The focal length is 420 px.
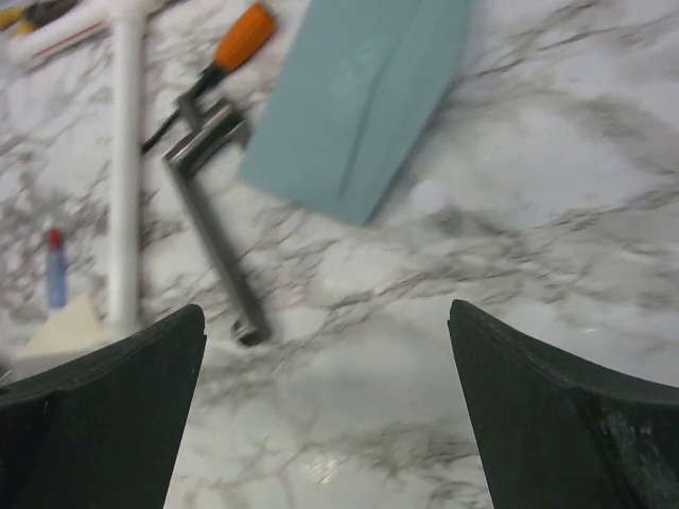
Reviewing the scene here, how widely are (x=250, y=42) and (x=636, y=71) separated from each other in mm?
294

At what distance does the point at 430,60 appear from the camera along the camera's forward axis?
1.015 feet

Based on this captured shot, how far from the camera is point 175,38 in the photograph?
1.377 ft

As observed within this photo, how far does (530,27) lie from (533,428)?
300 mm

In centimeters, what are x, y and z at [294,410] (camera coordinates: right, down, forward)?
(-3.8, 12.0, 32.4)

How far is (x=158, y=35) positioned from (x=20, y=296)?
328 mm

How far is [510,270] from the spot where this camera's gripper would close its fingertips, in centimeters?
17.4

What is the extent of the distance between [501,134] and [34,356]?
1.671 feet

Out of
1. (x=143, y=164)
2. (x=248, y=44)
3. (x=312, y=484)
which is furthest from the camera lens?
(x=143, y=164)

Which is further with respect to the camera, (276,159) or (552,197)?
(276,159)

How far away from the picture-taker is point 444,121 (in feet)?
1.002

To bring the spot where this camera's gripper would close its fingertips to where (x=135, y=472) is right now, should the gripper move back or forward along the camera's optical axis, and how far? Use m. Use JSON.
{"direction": "back", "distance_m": 0.051}

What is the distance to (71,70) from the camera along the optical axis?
0.477 meters

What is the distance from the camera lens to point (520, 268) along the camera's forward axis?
0.901ft

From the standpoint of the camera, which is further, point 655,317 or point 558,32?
point 558,32

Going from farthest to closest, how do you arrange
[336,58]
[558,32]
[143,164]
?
[143,164] → [336,58] → [558,32]

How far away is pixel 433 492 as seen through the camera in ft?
0.914

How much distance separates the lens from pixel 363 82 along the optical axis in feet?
1.063

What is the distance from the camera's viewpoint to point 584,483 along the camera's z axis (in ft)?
0.222

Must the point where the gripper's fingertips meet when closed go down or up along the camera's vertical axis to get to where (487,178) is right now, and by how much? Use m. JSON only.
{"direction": "up", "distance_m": 0.074}

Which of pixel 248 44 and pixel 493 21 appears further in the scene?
pixel 248 44

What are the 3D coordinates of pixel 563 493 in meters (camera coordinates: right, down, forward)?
(0.040, 0.043, 0.074)

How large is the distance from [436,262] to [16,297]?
473 millimetres

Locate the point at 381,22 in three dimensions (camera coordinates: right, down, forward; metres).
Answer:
(0.030, -0.185, 0.326)

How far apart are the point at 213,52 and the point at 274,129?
0.104m

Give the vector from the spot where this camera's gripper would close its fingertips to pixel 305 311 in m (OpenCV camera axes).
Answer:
(-0.024, 0.023, 0.181)

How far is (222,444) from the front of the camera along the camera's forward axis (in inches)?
13.55
